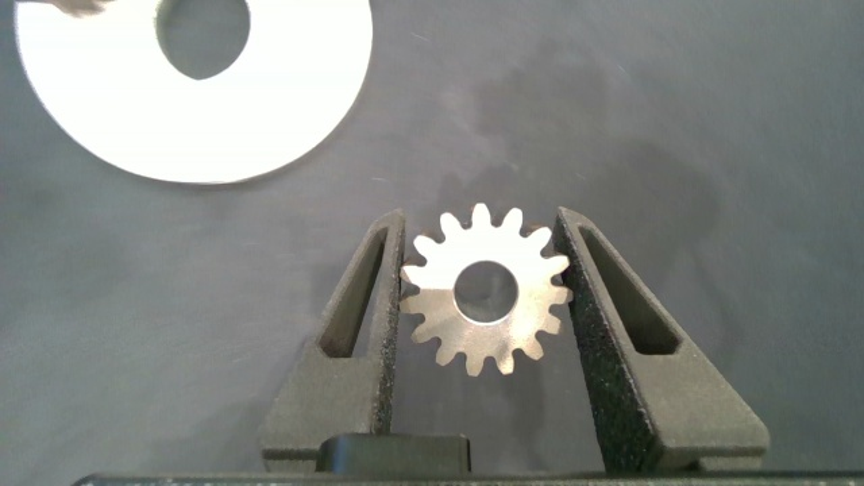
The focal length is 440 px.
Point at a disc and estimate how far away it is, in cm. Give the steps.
Location: (270, 110)
Edge pixels: (34, 91), (358, 91)
Size in pixels = 358 - 34 = 324 px
Actual size ≈ 13.6 cm
Distance = focal length × actual size / size in pixels = 440 × 13.6 / 324 = 18.5 cm
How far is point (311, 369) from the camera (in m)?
0.07
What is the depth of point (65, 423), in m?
0.19
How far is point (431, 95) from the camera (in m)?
0.20
